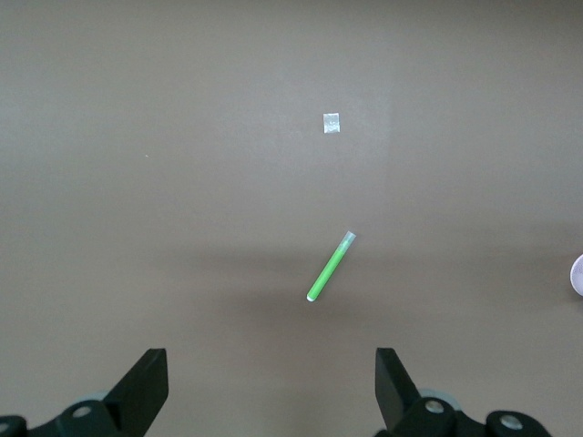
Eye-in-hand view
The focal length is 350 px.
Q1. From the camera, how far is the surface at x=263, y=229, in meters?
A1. The surface at x=263, y=229 is at a depth of 0.576 meters.

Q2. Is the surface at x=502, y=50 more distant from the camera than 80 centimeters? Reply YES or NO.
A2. NO

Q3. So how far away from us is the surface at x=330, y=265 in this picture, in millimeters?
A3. The surface at x=330, y=265 is at a depth of 570 millimeters.

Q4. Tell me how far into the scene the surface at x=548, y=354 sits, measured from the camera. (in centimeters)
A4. From where the picture was taken, the surface at x=548, y=354 is about 58.1 centimeters away.

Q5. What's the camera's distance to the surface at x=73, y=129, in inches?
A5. The surface at x=73, y=129 lies at roughly 22.4 inches from the camera.

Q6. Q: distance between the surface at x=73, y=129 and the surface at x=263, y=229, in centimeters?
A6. A string stretched from the surface at x=73, y=129 to the surface at x=263, y=229 would measure 34.9 centimeters.

